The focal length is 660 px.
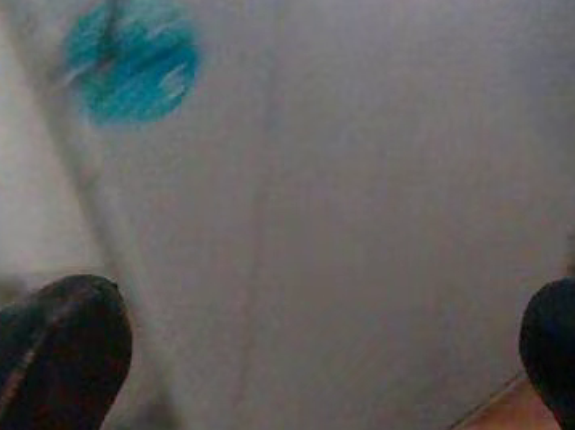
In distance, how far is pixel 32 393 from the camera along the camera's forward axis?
0.232ft

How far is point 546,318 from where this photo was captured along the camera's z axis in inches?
3.84

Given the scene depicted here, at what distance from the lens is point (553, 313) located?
0.096 metres

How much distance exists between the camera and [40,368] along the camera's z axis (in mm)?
73

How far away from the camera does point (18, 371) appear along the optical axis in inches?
2.72

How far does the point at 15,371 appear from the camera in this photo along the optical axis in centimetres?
6.9

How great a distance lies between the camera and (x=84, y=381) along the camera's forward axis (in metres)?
0.086
